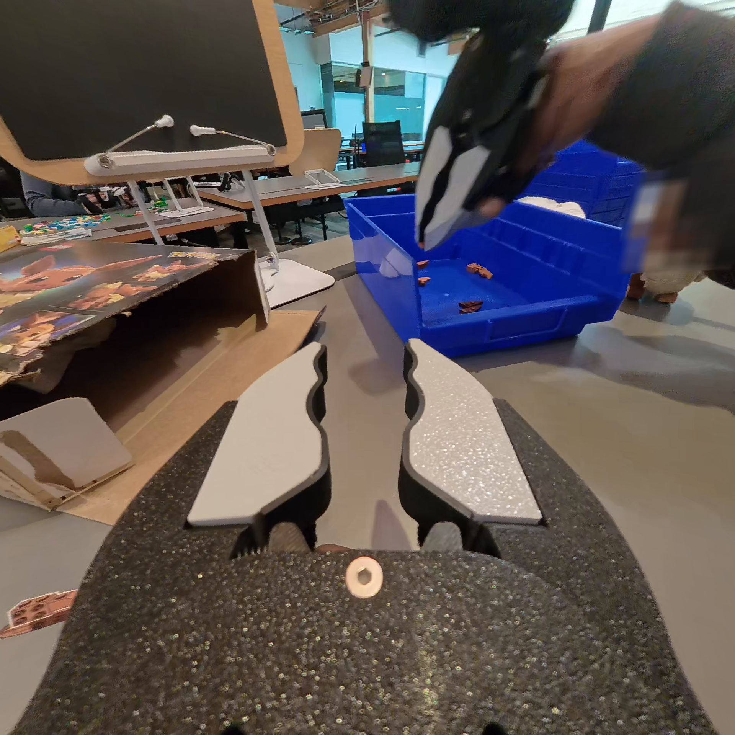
[INFO] pixel column 613, row 198 depth (mm): 758
[INFO] nearer of pixel column 358, row 518 and pixel column 108, row 324: pixel column 358, row 518
[INFO] far object pixel column 536, row 18 vs pixel column 159, row 289: pixel column 159, row 289
[INFO] extra depth of pixel column 255, row 172 over pixel column 59, row 15 (mm): 2666
